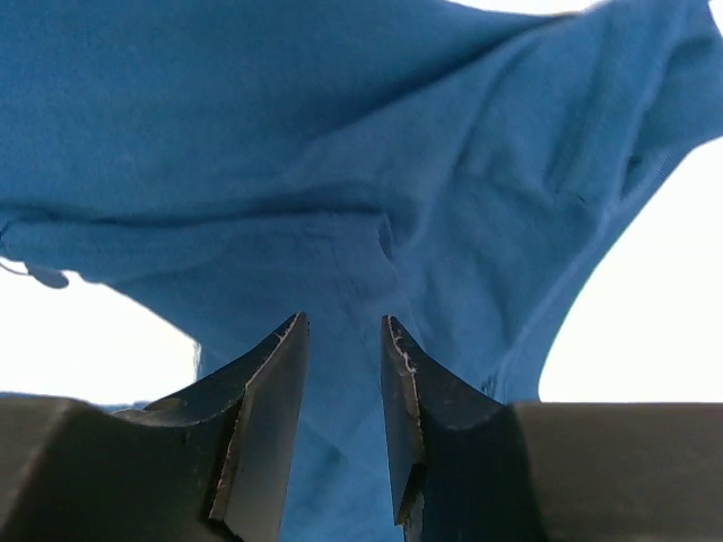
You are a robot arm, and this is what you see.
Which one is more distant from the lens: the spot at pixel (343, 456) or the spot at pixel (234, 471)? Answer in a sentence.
Depth comparison of the spot at pixel (343, 456) and the spot at pixel (234, 471): the farther is the spot at pixel (343, 456).
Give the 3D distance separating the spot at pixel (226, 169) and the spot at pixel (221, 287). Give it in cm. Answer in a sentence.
The spot at pixel (226, 169) and the spot at pixel (221, 287) are 4.7 cm apart.
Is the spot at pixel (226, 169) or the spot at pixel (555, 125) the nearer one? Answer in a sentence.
Looking at the spot at pixel (226, 169) and the spot at pixel (555, 125), what sits nearer the lens is the spot at pixel (555, 125).
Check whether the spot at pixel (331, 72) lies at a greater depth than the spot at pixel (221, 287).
No.
